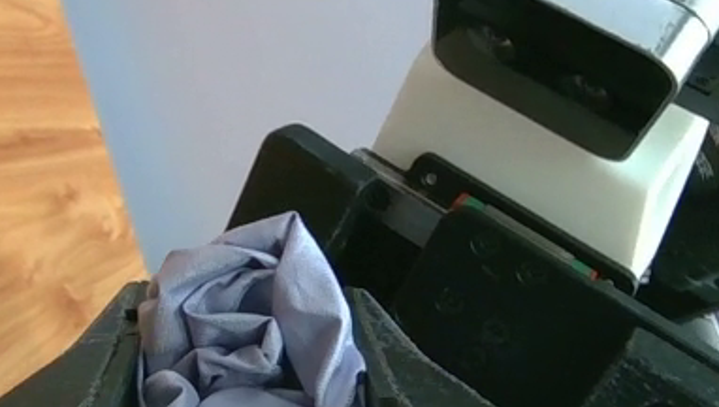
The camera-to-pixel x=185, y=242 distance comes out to 33.6 in.
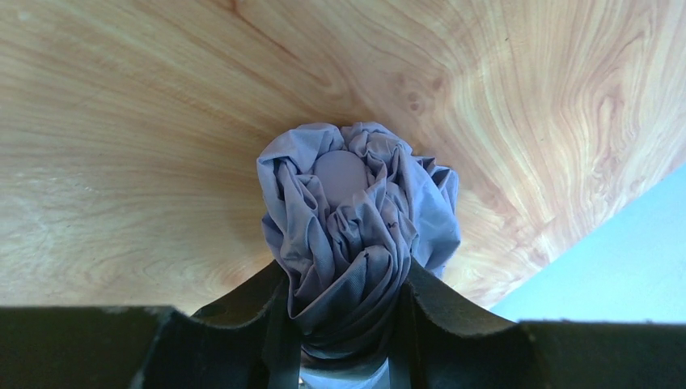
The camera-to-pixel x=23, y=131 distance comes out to 2.9 in.
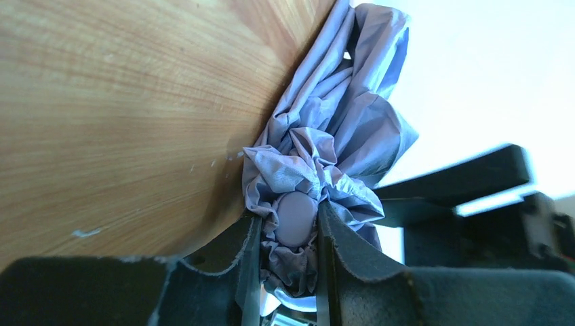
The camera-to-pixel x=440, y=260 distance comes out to 7.1 in.
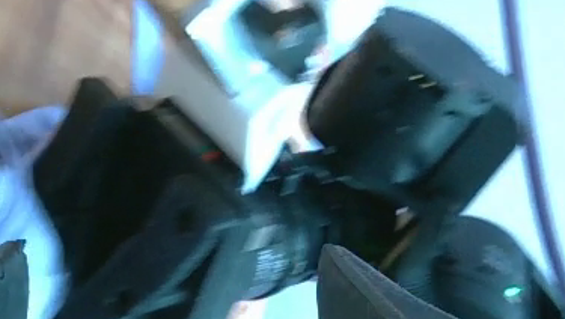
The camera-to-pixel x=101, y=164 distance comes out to 8.8 in.
